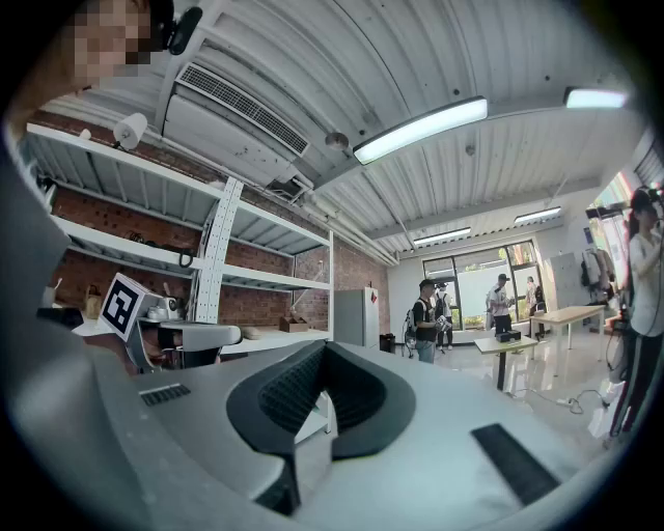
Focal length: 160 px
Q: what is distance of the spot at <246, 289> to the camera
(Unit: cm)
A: Roughly 140.9 centimetres.
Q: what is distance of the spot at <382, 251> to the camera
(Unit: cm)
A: Roughly 352.5 centimetres.
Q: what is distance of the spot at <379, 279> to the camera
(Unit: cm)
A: Roughly 418.8 centimetres.
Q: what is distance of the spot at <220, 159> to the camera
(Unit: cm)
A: Roughly 114.8 centimetres.
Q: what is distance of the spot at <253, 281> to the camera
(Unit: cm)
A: Roughly 126.1 centimetres.
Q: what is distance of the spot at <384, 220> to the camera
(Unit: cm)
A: Roughly 296.7 centimetres.
